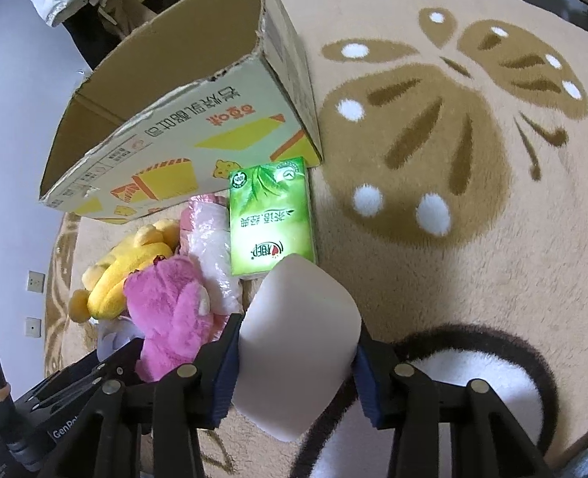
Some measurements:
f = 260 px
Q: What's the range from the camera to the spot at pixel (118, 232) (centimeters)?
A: 25.3
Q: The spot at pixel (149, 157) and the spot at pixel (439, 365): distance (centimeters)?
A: 21.8
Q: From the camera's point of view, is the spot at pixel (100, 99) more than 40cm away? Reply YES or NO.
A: NO
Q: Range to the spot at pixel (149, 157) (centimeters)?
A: 14.1
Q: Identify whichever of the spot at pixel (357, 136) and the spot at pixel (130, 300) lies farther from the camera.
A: spot at pixel (357, 136)
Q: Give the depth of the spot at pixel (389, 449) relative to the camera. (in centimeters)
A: 12.2
